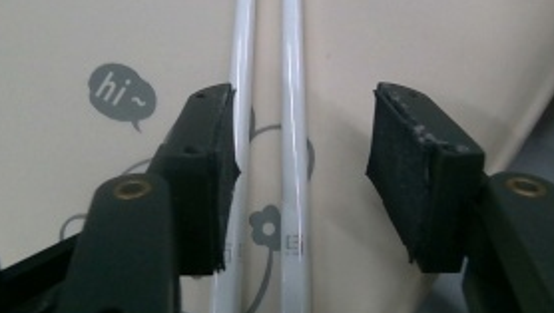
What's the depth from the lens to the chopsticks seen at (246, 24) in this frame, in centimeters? 13.9
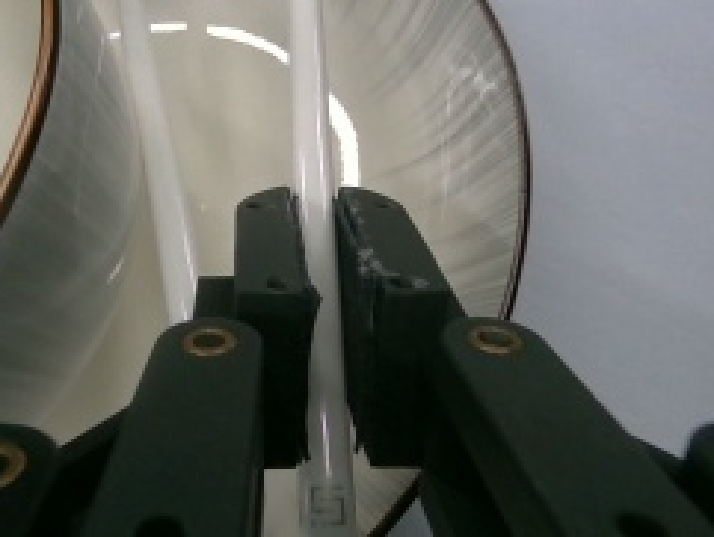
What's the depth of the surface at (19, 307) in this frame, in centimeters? 7.3
